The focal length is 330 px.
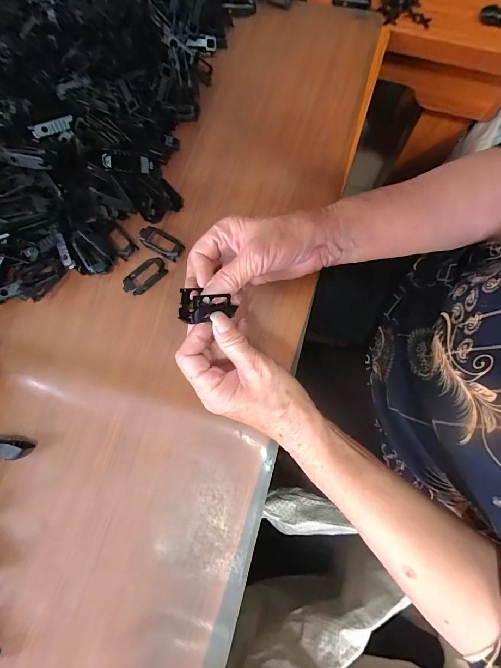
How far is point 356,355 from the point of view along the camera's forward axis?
21.05 inches

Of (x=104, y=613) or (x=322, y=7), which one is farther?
(x=322, y=7)

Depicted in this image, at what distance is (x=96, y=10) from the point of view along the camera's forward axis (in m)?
0.342

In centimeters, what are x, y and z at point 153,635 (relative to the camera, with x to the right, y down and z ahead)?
(-8.9, 27.6, 30.6)

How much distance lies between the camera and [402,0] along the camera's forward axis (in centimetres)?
44.8

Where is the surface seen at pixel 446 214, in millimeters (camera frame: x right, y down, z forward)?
(170, -103, 290)

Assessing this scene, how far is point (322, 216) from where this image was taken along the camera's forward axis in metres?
0.268

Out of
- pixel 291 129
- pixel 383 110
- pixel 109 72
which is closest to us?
pixel 109 72

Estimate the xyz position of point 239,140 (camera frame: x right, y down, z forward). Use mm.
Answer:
(-13, -241, 417)

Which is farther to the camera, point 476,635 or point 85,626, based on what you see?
point 85,626

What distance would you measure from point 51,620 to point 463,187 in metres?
0.538

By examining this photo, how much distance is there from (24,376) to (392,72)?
652 millimetres

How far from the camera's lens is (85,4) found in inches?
13.53

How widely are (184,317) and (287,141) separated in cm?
29.7

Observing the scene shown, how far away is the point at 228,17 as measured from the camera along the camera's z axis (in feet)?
1.422

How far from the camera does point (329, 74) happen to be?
1.439 ft

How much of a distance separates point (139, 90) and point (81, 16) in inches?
2.93

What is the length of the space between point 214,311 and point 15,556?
311mm

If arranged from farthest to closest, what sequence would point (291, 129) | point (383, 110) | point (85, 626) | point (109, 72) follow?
point (383, 110)
point (291, 129)
point (109, 72)
point (85, 626)

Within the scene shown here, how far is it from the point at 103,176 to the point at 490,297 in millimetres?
394

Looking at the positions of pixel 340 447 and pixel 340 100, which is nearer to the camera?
pixel 340 447

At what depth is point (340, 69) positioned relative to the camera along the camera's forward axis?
43.8cm

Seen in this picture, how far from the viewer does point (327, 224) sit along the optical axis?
0.267 m
